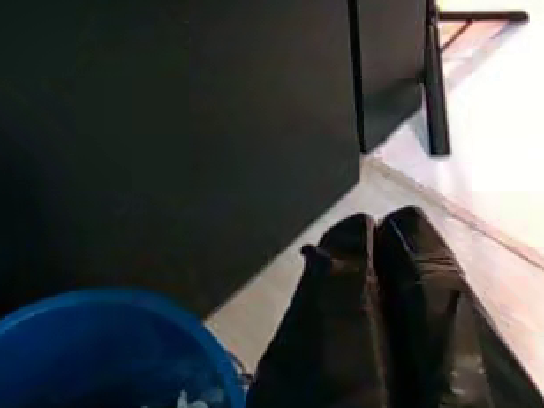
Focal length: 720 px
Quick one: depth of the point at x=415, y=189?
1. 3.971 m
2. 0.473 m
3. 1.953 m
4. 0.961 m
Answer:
4. 0.961 m
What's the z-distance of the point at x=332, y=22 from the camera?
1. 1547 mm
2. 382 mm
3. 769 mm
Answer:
3. 769 mm
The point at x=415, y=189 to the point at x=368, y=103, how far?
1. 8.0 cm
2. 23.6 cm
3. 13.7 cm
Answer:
3. 13.7 cm
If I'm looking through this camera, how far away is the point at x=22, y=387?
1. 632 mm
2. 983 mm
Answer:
1. 632 mm
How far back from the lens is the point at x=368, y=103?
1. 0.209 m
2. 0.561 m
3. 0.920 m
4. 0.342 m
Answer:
3. 0.920 m
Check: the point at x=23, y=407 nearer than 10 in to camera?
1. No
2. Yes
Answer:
1. No
